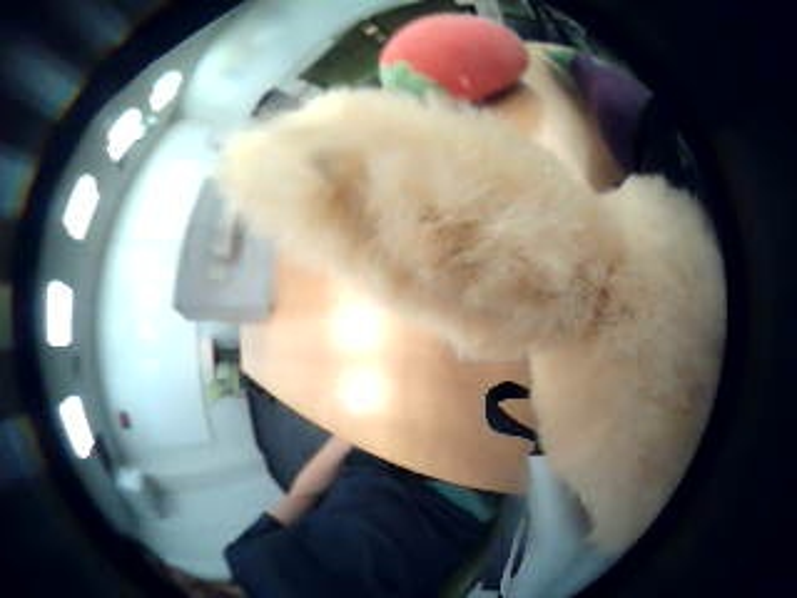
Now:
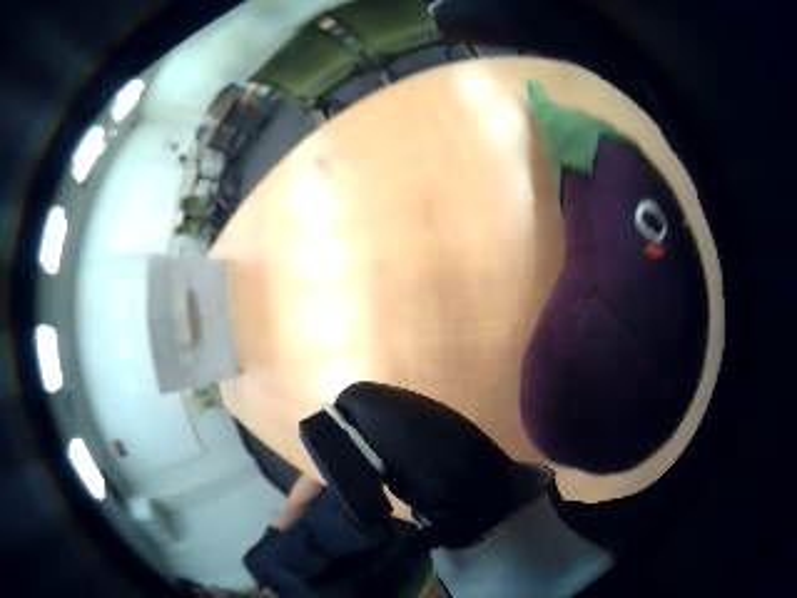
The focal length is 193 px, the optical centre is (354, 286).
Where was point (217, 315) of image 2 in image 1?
[262, 240]
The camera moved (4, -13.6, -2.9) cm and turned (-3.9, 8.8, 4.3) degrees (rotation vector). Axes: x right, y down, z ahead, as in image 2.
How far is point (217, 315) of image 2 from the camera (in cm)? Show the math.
Same point in image 1: (262, 240)
Lens distortion: too large to triangulate
Depth ≈ 30.0 cm
